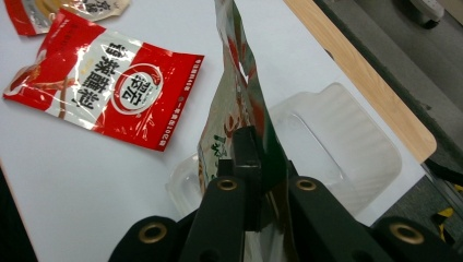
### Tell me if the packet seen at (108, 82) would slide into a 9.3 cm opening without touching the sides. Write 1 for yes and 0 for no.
0

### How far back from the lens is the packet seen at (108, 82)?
about 32.5 cm

